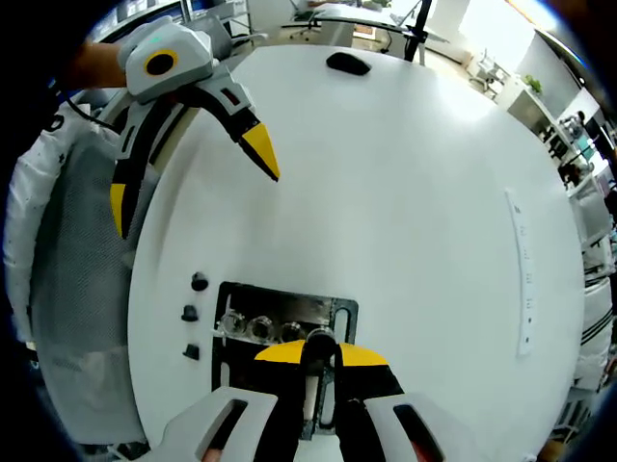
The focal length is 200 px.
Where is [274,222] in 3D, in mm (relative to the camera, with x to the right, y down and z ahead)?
(-46, -24, 210)

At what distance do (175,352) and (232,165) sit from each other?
0.238 metres

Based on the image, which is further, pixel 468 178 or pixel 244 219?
pixel 468 178

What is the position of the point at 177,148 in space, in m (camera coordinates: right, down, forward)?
(-0.220, -0.153, 0.238)

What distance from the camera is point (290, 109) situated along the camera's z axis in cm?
26.2

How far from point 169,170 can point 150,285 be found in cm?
16.5

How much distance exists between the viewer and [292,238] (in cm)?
20.7

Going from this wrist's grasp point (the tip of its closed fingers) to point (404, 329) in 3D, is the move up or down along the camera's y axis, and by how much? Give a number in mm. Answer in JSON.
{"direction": "down", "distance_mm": 25}

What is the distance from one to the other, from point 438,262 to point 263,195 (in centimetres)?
21.3

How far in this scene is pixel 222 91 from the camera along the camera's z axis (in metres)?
0.120

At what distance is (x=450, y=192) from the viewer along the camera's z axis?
23.4cm

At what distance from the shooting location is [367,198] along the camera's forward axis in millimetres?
223

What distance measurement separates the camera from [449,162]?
0.250 m

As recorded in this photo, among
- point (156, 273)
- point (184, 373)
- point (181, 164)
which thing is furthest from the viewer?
point (181, 164)

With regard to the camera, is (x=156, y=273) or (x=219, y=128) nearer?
(x=156, y=273)

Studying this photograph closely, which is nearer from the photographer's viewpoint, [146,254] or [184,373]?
[184,373]

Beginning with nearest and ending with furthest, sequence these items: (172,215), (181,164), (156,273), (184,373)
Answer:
(184,373), (156,273), (172,215), (181,164)

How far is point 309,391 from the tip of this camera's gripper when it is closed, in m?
0.066

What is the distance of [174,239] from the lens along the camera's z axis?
0.201 m

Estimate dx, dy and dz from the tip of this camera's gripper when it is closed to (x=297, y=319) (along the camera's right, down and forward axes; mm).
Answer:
(-19, -8, 18)

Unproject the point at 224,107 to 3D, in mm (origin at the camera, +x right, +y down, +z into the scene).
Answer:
(-75, -112, 123)

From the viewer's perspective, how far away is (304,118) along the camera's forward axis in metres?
0.256

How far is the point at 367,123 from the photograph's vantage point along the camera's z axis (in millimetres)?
259

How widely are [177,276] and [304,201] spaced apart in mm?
167

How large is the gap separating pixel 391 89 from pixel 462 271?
35.7 cm

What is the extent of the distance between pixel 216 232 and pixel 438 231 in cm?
25.7

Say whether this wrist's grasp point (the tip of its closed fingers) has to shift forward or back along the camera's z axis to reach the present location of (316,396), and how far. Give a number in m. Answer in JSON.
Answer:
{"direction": "forward", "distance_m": 0.019}
